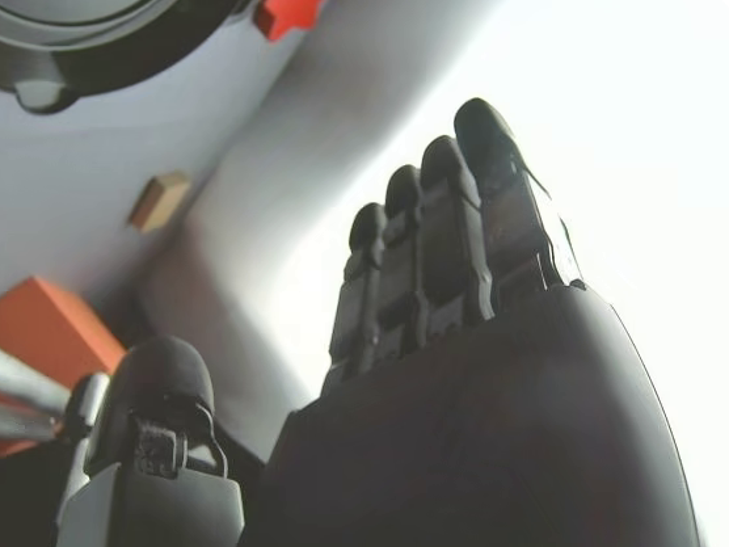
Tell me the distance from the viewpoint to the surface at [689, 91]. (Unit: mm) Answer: 302mm
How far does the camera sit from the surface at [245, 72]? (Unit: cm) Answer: 33.8cm
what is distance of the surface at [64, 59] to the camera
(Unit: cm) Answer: 20.4cm
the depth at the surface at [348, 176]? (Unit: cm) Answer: 40.7cm
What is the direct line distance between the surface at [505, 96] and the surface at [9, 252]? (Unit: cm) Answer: 38.7cm
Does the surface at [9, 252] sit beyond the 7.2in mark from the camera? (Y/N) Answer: Y
